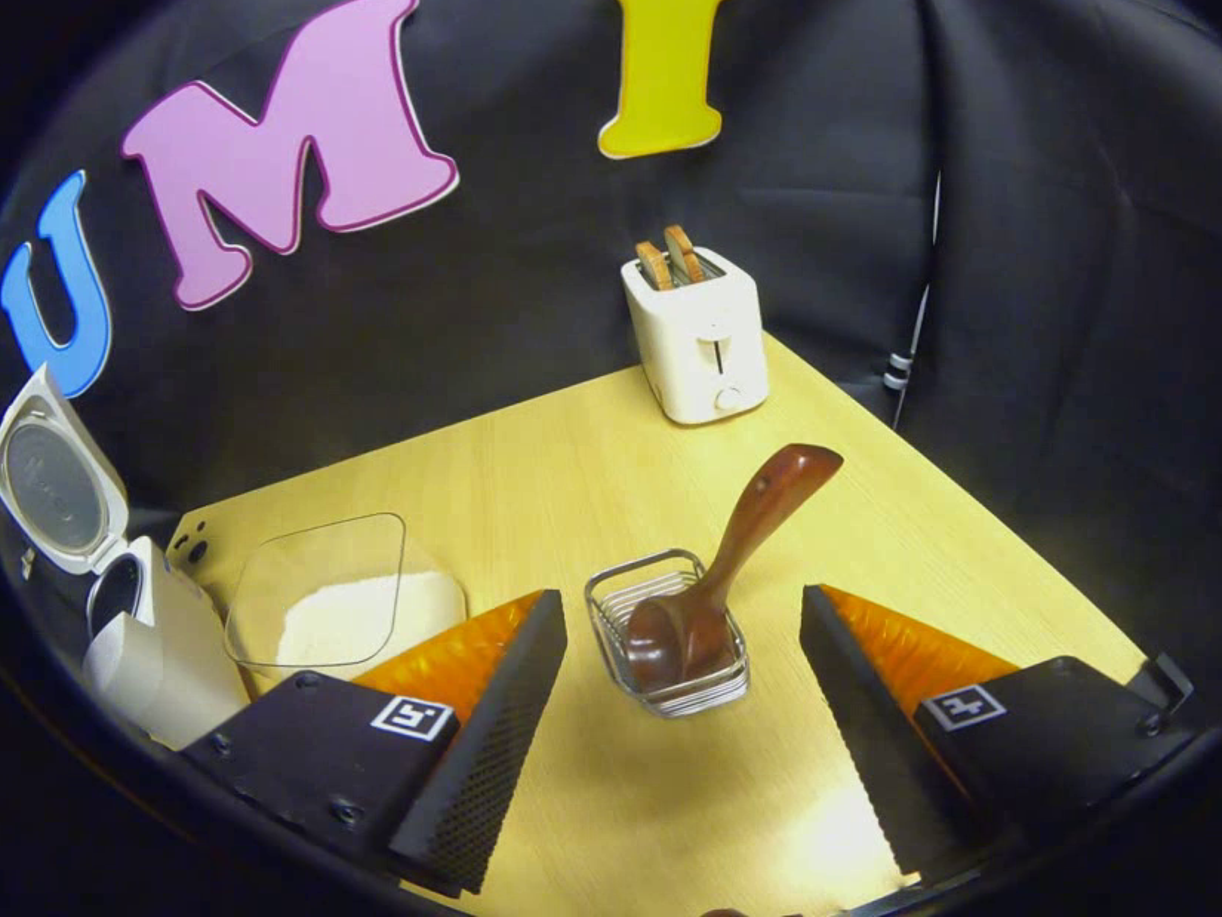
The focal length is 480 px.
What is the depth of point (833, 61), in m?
0.438
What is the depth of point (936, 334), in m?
0.627
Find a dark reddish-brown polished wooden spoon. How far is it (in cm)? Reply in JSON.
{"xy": [677, 622], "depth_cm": 22.8}
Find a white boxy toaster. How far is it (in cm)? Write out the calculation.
Location: (696, 322)
Edges: (638, 348), (761, 318)
Size in pixels = √((761 − 638)² + (348 − 318)²) = 127 px
Real size ≈ 13.4 cm
Depth = focal length × real size ÷ size in pixels = 480 × 13.4 ÷ 127 = 50.6 cm
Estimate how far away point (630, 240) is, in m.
0.569
